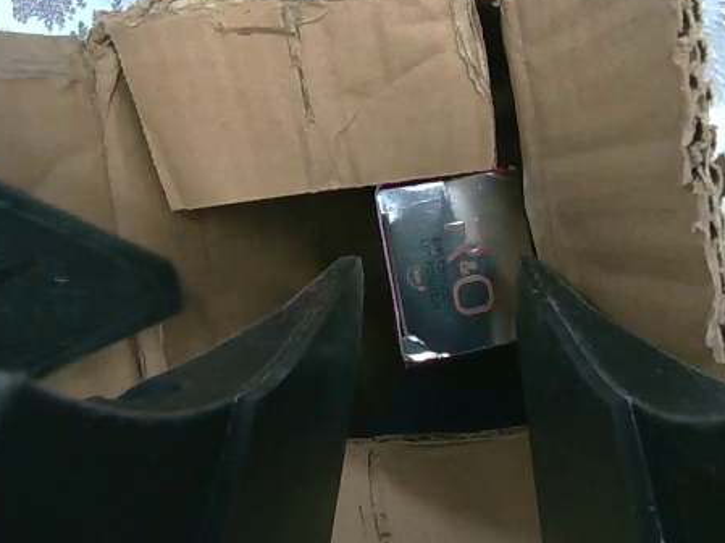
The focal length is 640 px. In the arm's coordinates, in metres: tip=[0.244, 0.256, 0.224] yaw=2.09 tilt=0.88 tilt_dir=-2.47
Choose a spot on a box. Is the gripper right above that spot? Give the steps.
Box: at (226, 122)
Going straight down, the gripper lands at: (444, 267)
Offset right in the picture: about -0.051 m
Offset up in the picture: about 0.036 m
Picture right, in the arm's axes = (cos(yaw), sin(yaw)) = (cos(2.09), sin(2.09)) = (-0.496, 0.868)
Picture up, in the arm's axes = (-sin(yaw), cos(yaw)) = (-0.868, -0.496)
Move = offset right * picture right + offset up * picture up = -0.051 * (-0.496, 0.868) + 0.036 * (-0.868, -0.496) = (-0.006, -0.062) m
New position = tip + move = (0.244, 0.256) + (-0.006, -0.062) = (0.238, 0.194) m
Distance to move = sqrt((-0.006)^2 + (-0.062)^2) = 0.062 m
Lined up (within 0.02 m)? 0.062 >= 0.02, so no
